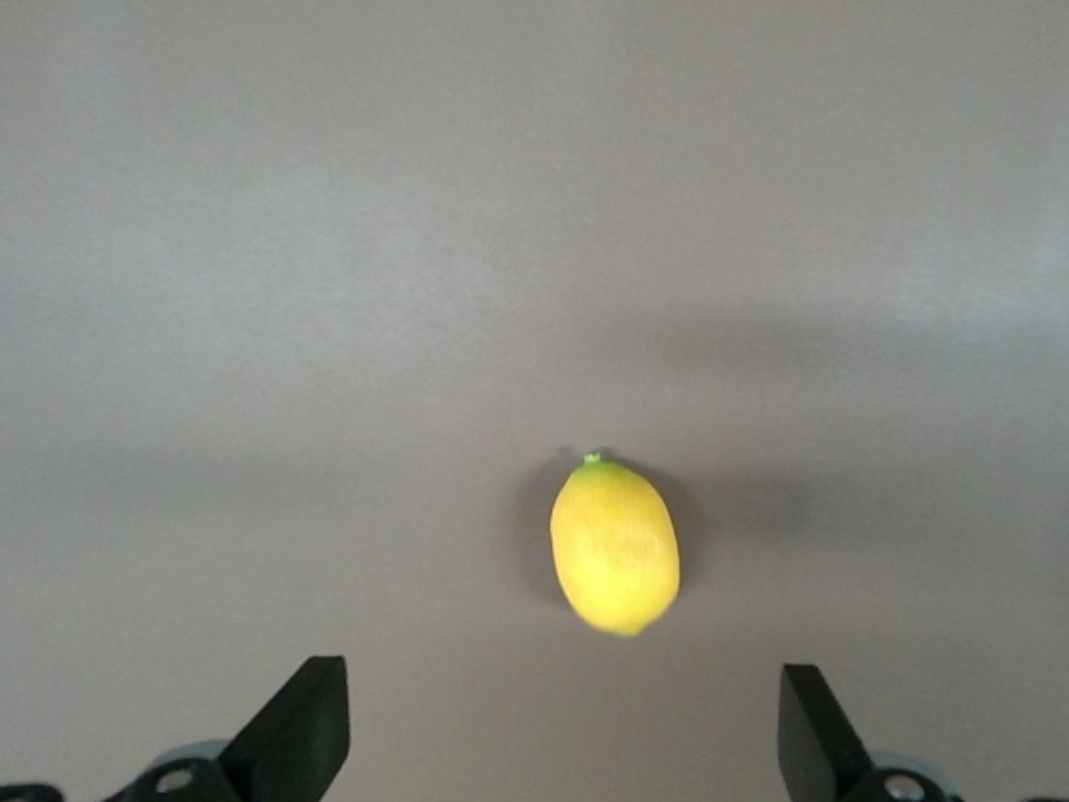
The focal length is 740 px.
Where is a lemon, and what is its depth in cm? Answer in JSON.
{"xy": [612, 526], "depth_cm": 35.5}
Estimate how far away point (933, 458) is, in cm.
41.4
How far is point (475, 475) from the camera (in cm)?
40.1
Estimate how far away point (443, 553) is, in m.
0.406
